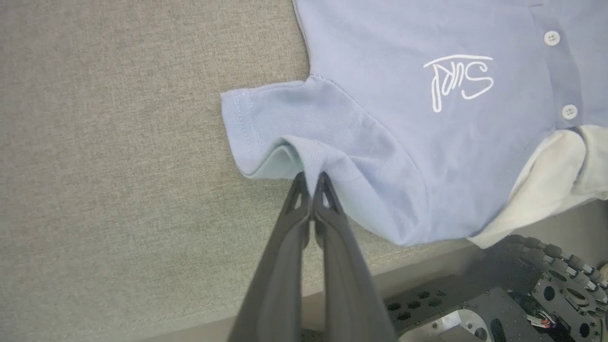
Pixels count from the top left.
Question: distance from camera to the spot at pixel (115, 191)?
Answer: 14.5 centimeters

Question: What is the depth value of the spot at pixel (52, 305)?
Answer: 14.0 centimeters

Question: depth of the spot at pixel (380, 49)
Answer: 16.7 centimeters

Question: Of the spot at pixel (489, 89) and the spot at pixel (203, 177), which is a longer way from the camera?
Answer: the spot at pixel (489, 89)

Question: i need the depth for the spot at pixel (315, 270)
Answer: 17.0 centimeters

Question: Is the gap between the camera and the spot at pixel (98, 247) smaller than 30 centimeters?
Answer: yes

